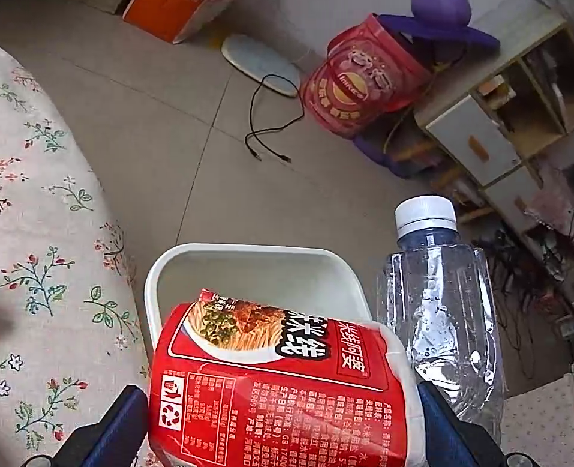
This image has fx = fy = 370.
- Which one's further back, point (x=547, y=245) or point (x=484, y=133)?
= point (x=547, y=245)
- I need the actual distance from point (x=168, y=454) to point (x=384, y=413), not the on-screen one. I need it in mm.
= 67
- Which is at a greater distance from the camera, point (x=444, y=143) or point (x=384, y=413)?
= point (x=444, y=143)
- What's the range from the camera to point (x=168, y=454)? I need it in mm.
= 95
- I'd like the distance from the camera to point (x=289, y=384). I need it in mm.
= 98
- Point (x=246, y=241) — depth? I need it in mm.
= 677
- Give me the direct distance from point (x=547, y=245) to point (x=444, y=143). I need it in mm.
= 949
